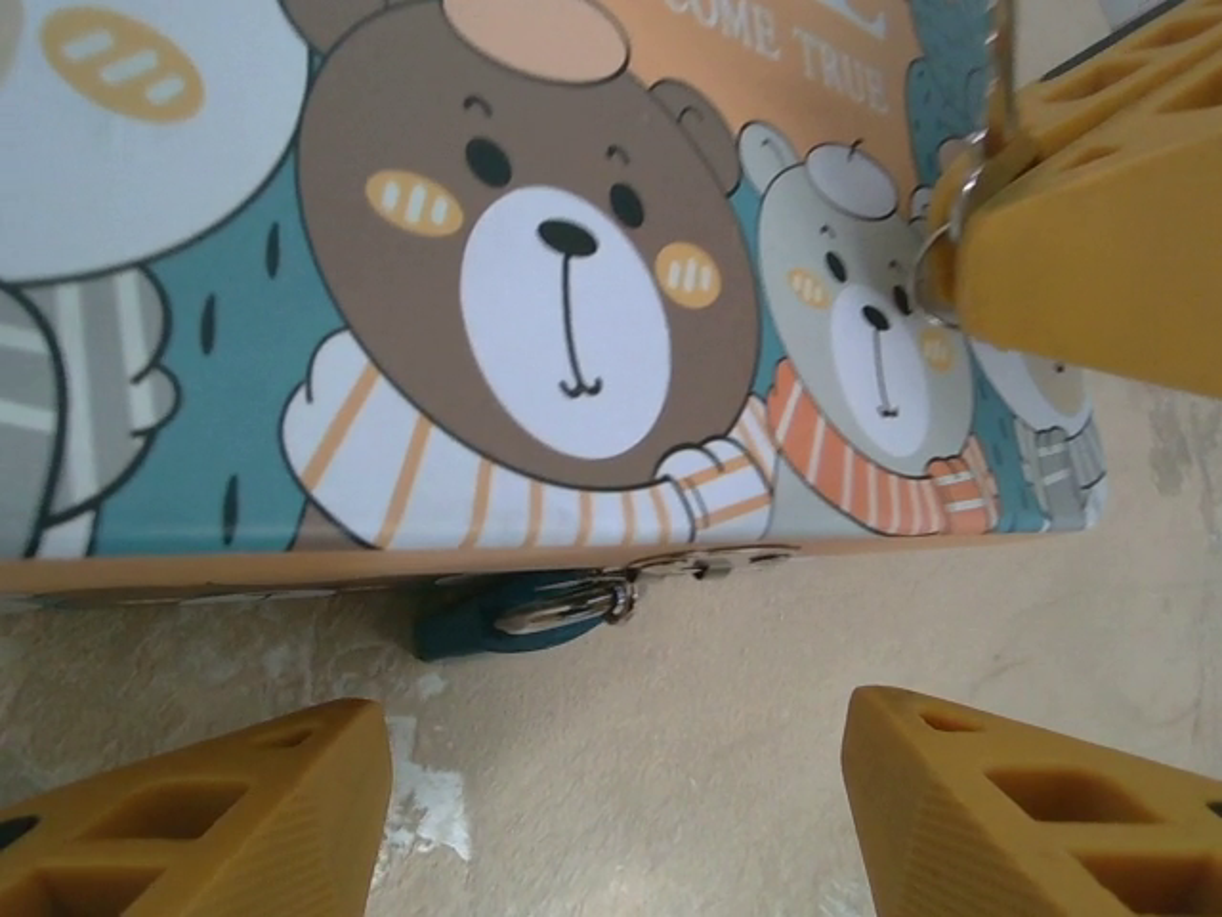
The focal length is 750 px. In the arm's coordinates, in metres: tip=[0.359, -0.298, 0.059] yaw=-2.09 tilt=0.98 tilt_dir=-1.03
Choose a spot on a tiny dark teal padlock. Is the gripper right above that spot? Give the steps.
Tiny dark teal padlock: at (501, 618)
Going straight down, the gripper lands at: (466, 734)
Error right in the image ≈ -0.007 m (as if seen from straight overhead; perspective puts the point's pixel right of the landing spot)
Error up in the image ≈ 0.017 m
Image right, in the arm's axes = (cos(yaw), sin(yaw)) = (cos(-2.09), sin(-2.09)) = (-0.496, -0.868)
Image up, in the arm's axes = (-sin(yaw), cos(yaw)) = (0.868, -0.496)
Move = error right × image right + error up × image up = -0.007 × (-0.496, -0.868) + 0.017 × (0.868, -0.496) = (0.018, -0.002) m
New position = tip + move = (0.359, -0.298) + (0.018, -0.002) = (0.377, -0.300) m
Distance to move = √(0.018² + (-0.002)²) = 0.018 m
Lined up (within 0.02 m)? 0.018 < 0.02, so yes
